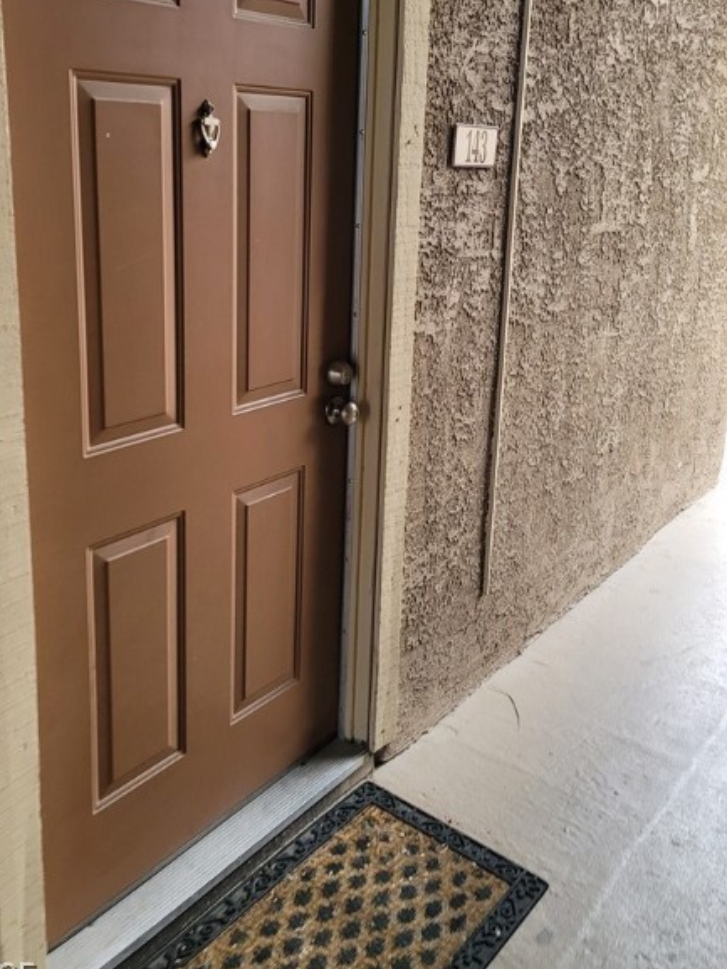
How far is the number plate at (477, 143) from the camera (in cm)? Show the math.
Edge pixels: (451, 145), (497, 145)
Actual span ≈ 11.1 cm
Span in the image = 497 − 451 = 46 px
Focal length ≈ 930 px
Depth = focal length × actual span / span in the image = 930 × 11.1 / 46 = 224.4 cm
